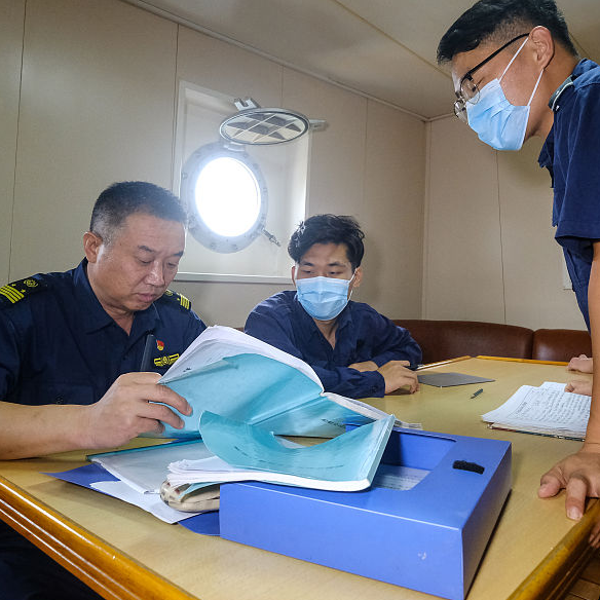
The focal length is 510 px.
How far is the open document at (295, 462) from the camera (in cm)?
64.8
